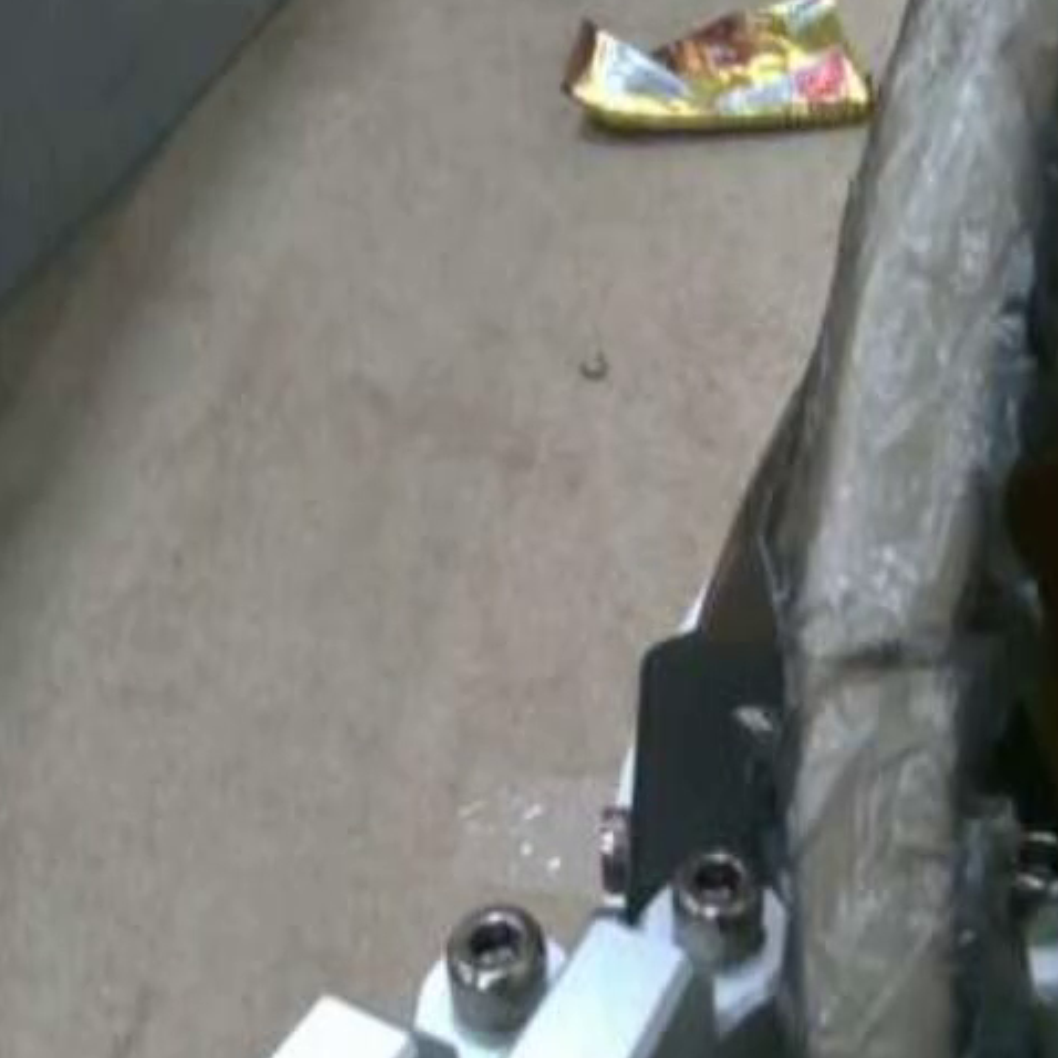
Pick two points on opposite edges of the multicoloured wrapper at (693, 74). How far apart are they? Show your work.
Actual size ≈ 19.0 cm
Opposite edges: (566, 91), (853, 54)
Size in the image = √((853 - 566)² + (91 - 54)²) = 289 px
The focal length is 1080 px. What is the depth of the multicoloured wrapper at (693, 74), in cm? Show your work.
Distance = focal length · actual size / size in the image = 1080 · 19.0 / 289 = 71.0 cm
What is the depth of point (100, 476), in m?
0.64
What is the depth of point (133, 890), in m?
0.51
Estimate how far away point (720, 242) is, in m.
0.67
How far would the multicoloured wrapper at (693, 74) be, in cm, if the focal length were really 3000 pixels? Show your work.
Distance = focal length · actual size / size in the image = 3000 · 19.0 / 289 = 197.2 cm
